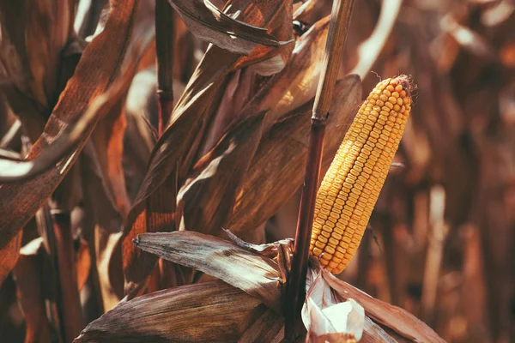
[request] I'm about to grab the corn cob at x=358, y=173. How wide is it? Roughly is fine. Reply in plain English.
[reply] Probably around 2 inches.
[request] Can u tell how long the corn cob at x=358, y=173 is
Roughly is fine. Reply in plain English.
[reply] I make the corn cob at x=358, y=173 about 7 inches.
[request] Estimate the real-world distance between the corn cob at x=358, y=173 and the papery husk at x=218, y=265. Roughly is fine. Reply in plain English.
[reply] roughly 6 inches
